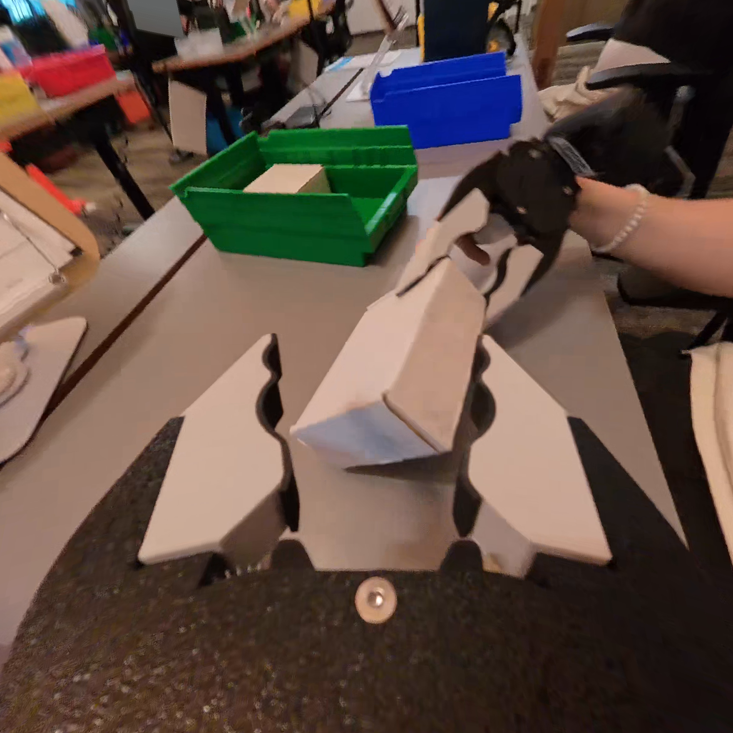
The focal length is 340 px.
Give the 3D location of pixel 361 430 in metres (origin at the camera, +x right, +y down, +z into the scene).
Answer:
(-0.003, 0.040, 0.205)

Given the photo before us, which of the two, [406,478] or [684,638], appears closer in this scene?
[684,638]

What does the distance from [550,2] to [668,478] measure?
3.96 metres

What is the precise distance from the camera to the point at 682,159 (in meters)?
0.91

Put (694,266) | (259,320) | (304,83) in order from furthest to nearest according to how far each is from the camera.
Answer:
(304,83), (259,320), (694,266)

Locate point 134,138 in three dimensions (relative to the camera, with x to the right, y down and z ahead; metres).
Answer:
(-2.735, -2.675, 4.094)

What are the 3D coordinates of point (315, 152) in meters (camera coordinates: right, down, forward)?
(-0.084, -0.351, 0.561)

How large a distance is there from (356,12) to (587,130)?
21.607 ft

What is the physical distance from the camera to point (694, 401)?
31.2 cm

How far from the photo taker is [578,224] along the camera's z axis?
12.13 inches

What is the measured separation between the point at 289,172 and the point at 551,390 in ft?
1.71

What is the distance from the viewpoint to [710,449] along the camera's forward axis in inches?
11.03

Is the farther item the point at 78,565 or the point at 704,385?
the point at 704,385

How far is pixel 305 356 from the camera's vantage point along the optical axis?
0.37 m

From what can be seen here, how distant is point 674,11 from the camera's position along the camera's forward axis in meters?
0.76

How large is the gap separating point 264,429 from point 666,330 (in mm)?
1570

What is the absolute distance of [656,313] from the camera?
1.26m

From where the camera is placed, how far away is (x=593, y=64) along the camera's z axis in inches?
131.42

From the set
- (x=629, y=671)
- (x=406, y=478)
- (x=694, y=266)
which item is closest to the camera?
(x=629, y=671)

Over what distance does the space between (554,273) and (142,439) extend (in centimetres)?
47.7

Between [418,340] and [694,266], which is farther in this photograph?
[694,266]

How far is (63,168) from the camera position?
375.2cm

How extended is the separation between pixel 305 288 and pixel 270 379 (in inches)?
14.49
